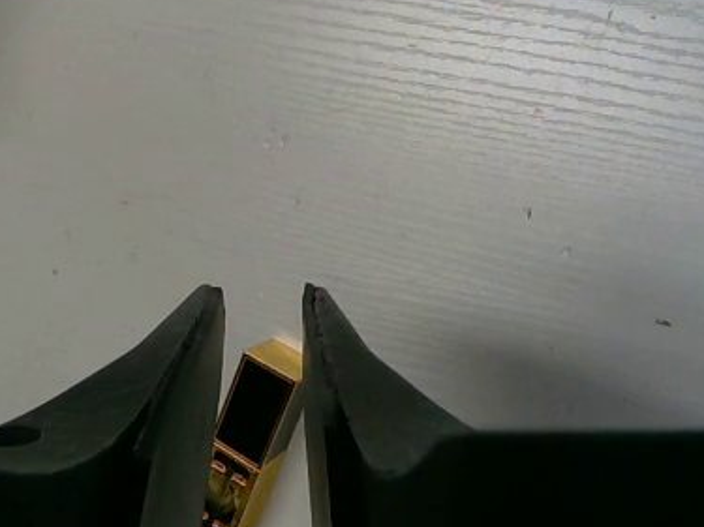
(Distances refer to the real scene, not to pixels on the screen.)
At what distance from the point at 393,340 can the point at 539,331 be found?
50 mm

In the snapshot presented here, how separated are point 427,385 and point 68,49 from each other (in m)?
0.200

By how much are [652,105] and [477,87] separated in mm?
53

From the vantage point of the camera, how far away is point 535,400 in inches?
9.80

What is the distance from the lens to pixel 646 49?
22.7 centimetres

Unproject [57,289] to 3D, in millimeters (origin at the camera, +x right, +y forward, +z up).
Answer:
(-128, 312, -11)

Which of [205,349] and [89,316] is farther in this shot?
[89,316]

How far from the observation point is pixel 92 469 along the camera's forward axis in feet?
0.199

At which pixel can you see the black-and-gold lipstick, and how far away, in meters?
(252,419), 0.261 meters

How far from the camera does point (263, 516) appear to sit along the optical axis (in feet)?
0.945

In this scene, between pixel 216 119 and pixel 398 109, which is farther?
pixel 216 119

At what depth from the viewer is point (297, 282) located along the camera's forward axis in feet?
0.897

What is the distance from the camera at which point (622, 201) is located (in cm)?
23.4

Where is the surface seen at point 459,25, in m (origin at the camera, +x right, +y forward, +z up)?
(0.035, 0.244, 0.080)

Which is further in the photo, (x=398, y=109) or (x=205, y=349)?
(x=398, y=109)

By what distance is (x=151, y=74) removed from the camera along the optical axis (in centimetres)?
28.6

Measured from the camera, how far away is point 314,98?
26.4 cm

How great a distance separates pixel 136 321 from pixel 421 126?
14.2cm
